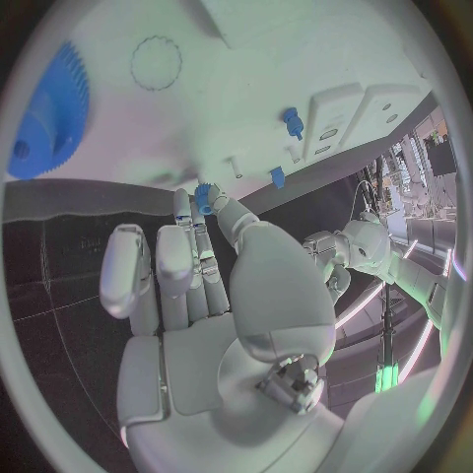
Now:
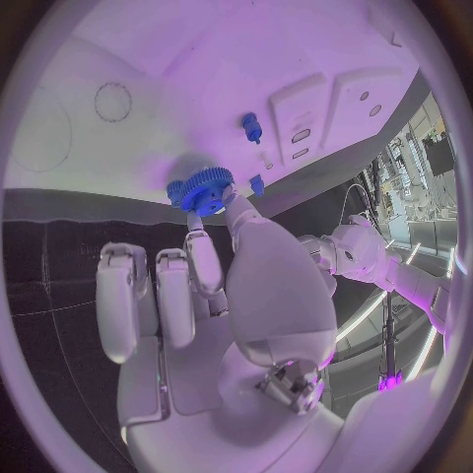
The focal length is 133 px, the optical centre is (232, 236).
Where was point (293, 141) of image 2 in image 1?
[320, 138]
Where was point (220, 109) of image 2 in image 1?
[268, 99]
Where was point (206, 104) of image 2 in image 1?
[257, 91]
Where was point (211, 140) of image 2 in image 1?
[249, 129]
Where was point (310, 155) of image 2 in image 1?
[330, 151]
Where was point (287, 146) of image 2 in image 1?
[314, 142]
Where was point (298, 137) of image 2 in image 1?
[325, 135]
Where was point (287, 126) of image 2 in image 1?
[321, 125]
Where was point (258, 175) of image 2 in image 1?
[279, 167]
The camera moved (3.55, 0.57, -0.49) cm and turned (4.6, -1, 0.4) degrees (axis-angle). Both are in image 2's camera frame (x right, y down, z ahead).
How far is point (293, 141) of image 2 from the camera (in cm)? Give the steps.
Match in image 1: (320, 138)
Lens distortion: too large to triangulate
Depth ≈ 13.1 cm
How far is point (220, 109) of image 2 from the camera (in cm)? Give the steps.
Match in image 1: (268, 99)
Lens distortion: too large to triangulate
Depth ≈ 8.3 cm
